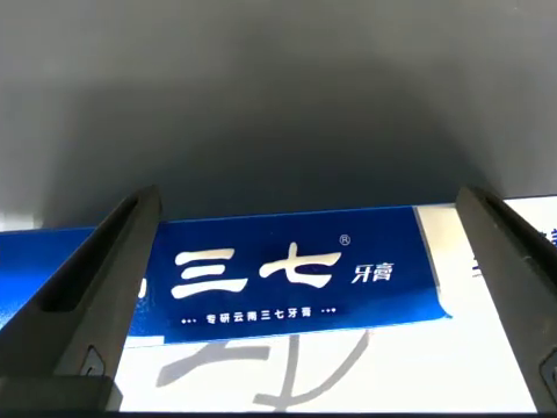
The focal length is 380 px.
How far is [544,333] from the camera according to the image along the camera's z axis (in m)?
0.084

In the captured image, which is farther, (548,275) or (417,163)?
(417,163)

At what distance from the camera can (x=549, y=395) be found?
83 millimetres

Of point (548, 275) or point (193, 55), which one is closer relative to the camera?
point (548, 275)

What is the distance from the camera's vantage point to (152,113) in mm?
181

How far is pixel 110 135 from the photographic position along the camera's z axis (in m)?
0.181

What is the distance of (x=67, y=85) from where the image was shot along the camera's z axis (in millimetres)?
182

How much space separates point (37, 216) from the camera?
179 mm

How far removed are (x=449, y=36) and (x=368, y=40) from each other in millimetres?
39

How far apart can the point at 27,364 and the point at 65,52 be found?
6.40 inches

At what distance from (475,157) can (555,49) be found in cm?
6.6

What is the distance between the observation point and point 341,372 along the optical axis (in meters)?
0.157

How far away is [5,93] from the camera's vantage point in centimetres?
18.1

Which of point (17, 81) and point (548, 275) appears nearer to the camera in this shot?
point (548, 275)

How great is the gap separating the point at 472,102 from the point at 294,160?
0.292ft

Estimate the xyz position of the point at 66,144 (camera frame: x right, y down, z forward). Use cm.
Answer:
(-9.8, -3.0, 18.0)

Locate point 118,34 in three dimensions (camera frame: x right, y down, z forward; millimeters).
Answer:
(-75, -82, 183)

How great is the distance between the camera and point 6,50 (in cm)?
18.2

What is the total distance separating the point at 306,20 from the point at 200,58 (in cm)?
5.4

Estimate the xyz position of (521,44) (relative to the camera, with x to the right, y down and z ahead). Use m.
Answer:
(0.117, -0.079, 0.183)

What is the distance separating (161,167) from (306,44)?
9.0 cm
